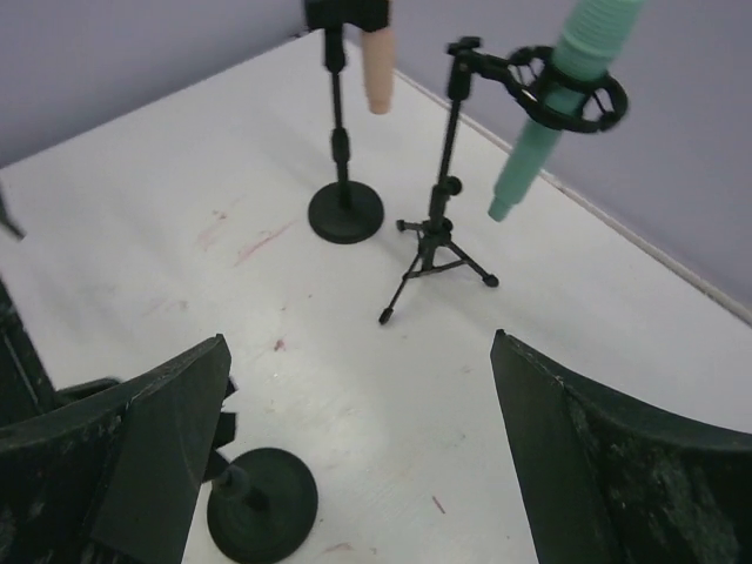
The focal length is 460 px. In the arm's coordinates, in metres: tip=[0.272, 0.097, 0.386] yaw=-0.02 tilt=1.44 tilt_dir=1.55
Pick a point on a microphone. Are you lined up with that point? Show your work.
Microphone: at (377, 44)
Going straight down, the gripper lands at: (375, 505)
Error right in the image ≈ 0.007 m
Error up in the image ≈ 0.372 m
Image right, in the arm's axes = (cos(yaw), sin(yaw)) = (cos(-0.02), sin(-0.02)) = (1.000, -0.020)
Image up, in the arm's axes = (-sin(yaw), cos(yaw)) = (0.020, 1.000)
Move = error right × image right + error up × image up = 0.007 × (1.000, -0.020) + 0.372 × (0.020, 1.000) = (0.014, 0.372) m
Goal = tip + move = (0.272, 0.097) + (0.014, 0.372) = (0.286, 0.469) m
Distance to move = √(0.014² + 0.372²) = 0.372 m
Lined up (within 0.02 m)? 0.372 ≥ 0.02, so no
